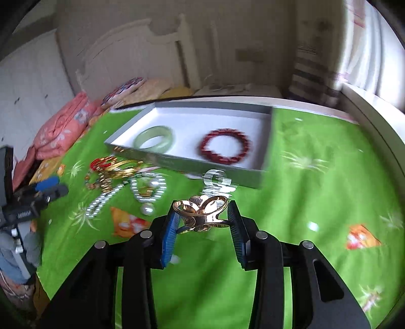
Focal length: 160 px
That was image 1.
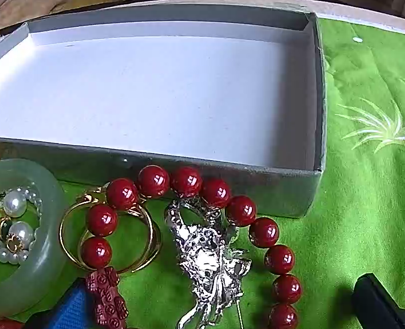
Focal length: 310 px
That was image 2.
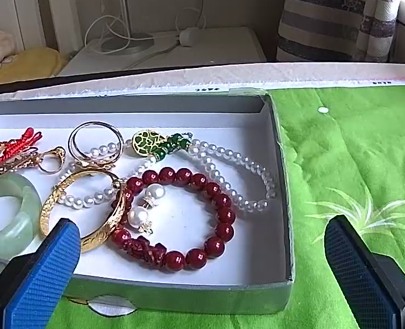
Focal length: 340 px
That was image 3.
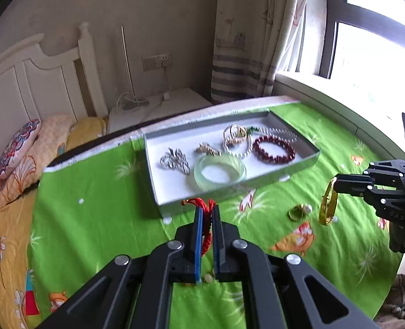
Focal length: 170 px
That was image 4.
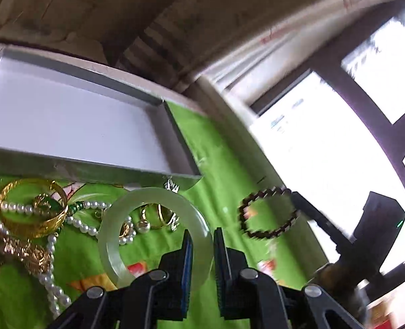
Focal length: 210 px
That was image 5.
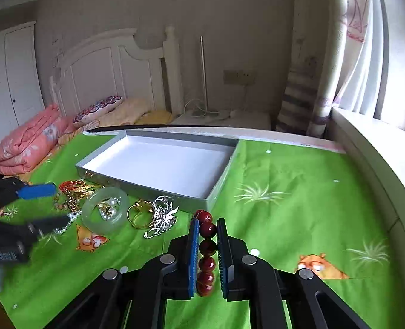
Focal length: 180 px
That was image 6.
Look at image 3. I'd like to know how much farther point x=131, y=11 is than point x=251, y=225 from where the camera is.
The gap is 729mm.
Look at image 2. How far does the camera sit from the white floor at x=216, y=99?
I'd say 185mm.
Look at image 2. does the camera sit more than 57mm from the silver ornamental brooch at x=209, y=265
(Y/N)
Y.
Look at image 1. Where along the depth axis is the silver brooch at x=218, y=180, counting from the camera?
That's 178mm.
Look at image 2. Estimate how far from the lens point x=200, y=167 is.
Looks like 113mm.
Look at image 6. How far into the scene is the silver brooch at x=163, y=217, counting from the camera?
217mm or so.
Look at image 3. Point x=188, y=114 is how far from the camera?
Close to 282mm.
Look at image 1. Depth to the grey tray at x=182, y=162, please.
It's 195mm away.
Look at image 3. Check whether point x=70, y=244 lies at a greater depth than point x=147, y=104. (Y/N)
N.
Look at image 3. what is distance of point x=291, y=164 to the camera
It's roughly 246mm from the lens.
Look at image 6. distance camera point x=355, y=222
183mm or so.
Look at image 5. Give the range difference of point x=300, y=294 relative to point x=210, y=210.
Approximately -216mm.
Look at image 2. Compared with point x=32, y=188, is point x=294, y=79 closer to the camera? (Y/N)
N.
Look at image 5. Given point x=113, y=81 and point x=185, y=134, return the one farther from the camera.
Point x=185, y=134 lies farther out.
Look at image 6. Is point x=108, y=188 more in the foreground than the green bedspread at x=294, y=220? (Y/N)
N.
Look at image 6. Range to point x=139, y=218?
It's about 233mm away.
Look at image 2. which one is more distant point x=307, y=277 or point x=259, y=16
The more distant is point x=259, y=16.
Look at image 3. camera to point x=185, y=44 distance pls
838mm from the camera.
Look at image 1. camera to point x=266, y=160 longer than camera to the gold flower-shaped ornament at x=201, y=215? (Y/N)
Y.
